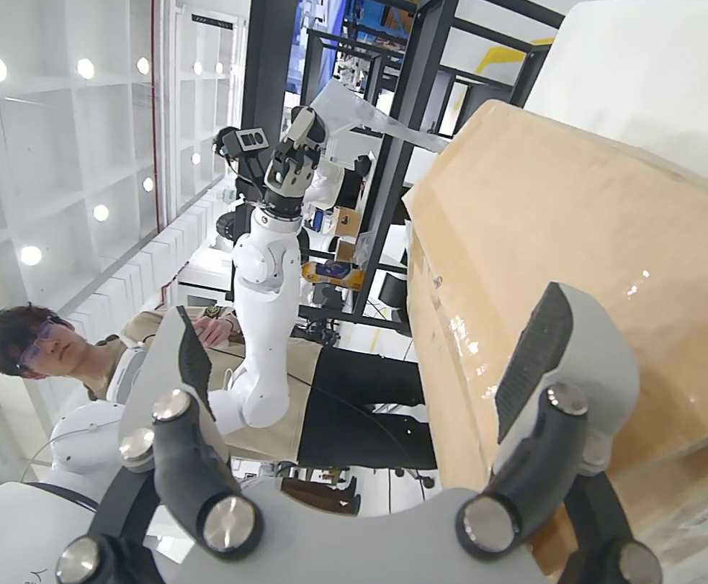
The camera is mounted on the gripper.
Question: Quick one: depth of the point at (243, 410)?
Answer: Approx. 64.9 cm.

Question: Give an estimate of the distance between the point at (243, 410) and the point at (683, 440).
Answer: Approx. 66.0 cm.

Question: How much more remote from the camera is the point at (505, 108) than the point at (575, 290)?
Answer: Approx. 15.6 cm.

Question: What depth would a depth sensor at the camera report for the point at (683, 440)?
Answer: Approx. 8.4 cm.

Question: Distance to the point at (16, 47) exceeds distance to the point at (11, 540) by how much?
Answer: Approx. 243.3 cm.

